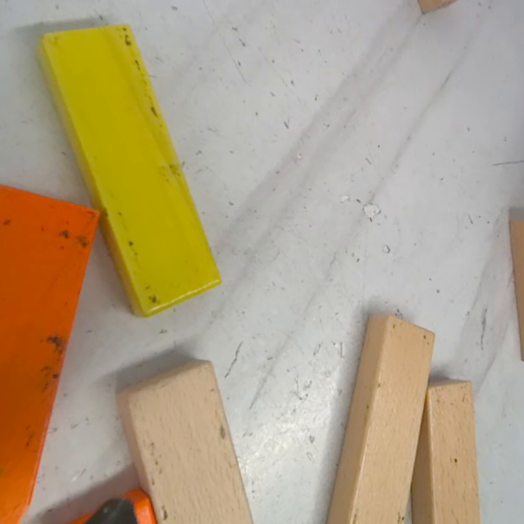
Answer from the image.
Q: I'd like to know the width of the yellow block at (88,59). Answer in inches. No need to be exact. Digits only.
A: 1
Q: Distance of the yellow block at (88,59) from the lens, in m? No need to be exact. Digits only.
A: 0.17
